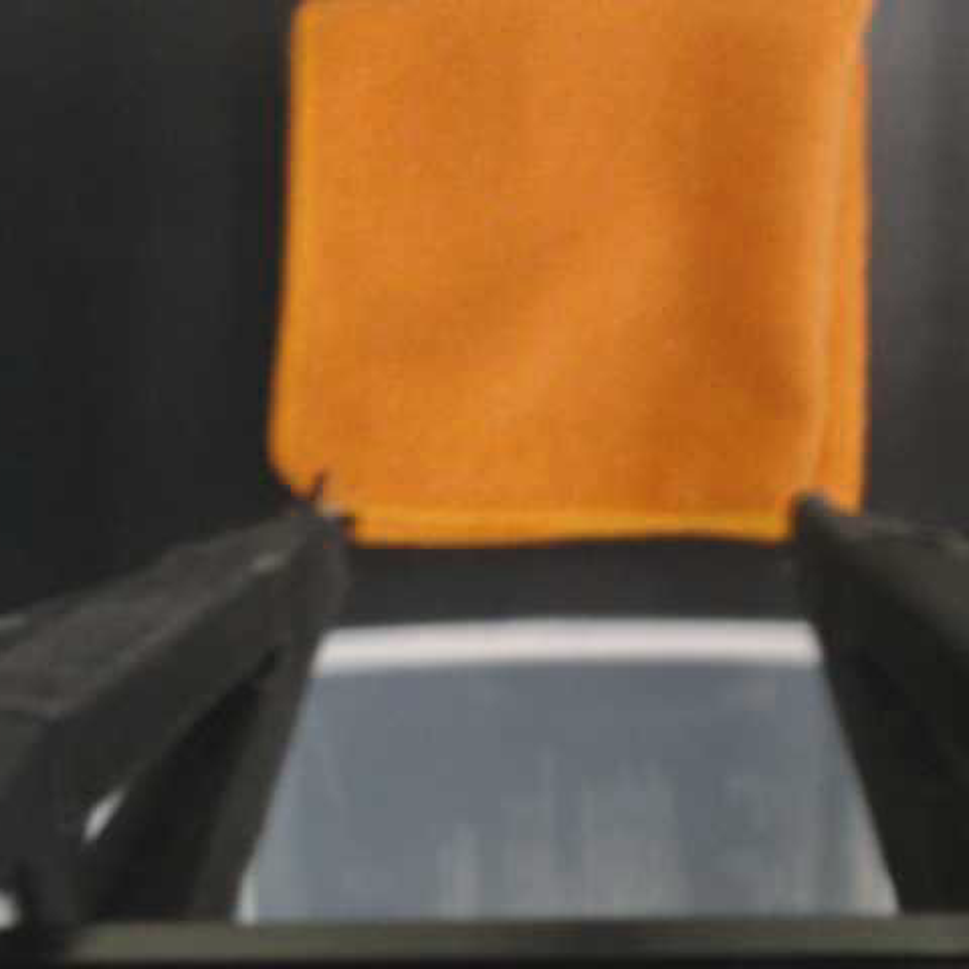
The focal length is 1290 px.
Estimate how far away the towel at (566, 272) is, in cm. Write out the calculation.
Actual span ≈ 15.8 cm
Endpoints: (285, 272), (865, 272)
Apparent span = 865 - 285 = 580 px
Depth = focal length · actual span / apparent span = 1290 · 15.8 / 580 = 35.1 cm
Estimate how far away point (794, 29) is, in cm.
32.8
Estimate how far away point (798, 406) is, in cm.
33.7
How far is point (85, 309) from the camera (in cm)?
36.8
